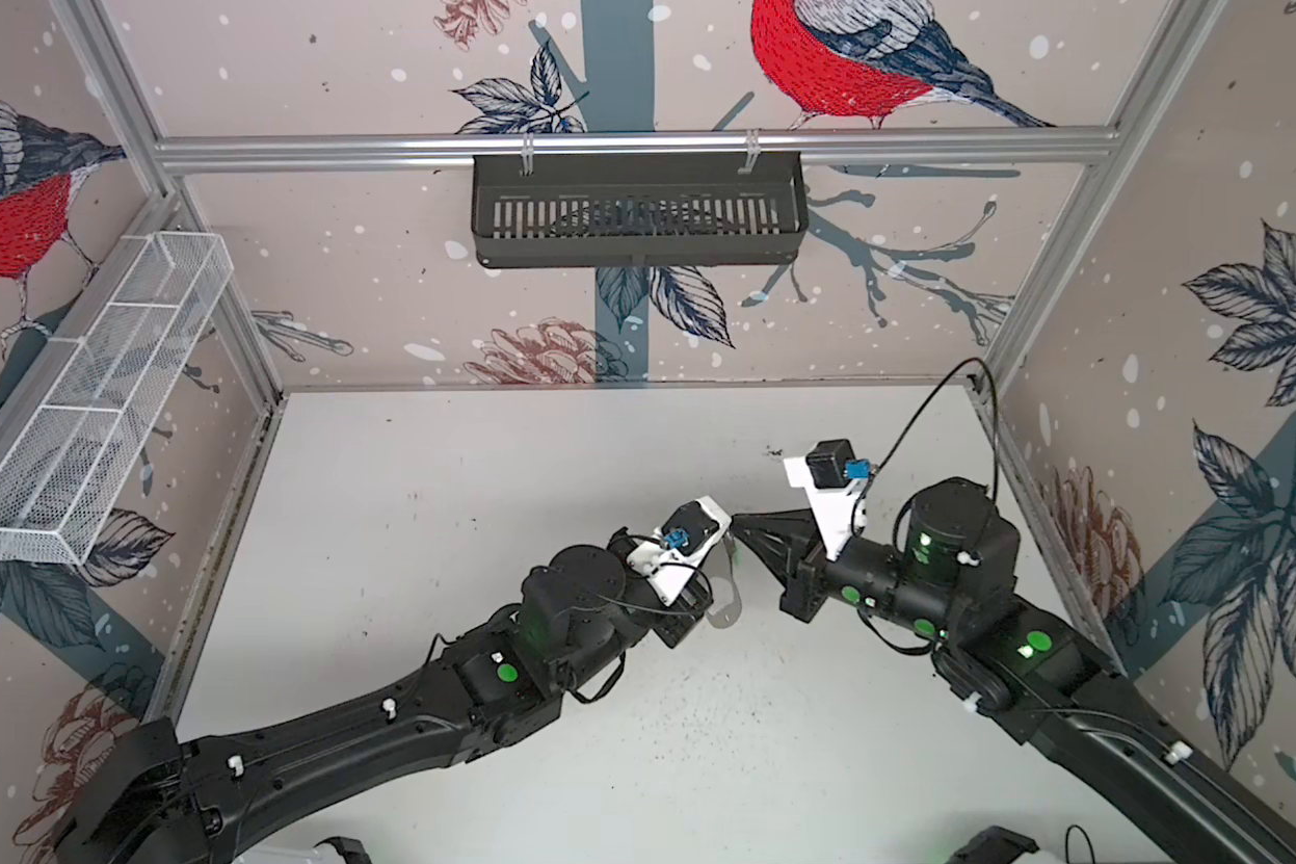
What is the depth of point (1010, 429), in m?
1.236
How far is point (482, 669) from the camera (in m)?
0.562
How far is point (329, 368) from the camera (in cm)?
127.5
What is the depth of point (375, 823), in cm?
82.1
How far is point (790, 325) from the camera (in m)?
1.220
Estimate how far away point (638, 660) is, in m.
0.941
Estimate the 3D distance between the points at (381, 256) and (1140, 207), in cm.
104.5
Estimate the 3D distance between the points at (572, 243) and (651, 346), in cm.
23.8
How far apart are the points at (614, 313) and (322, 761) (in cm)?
87.0
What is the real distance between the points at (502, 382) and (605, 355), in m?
0.185
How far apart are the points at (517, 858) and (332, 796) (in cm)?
38.2
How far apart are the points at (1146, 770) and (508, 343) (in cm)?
98.8
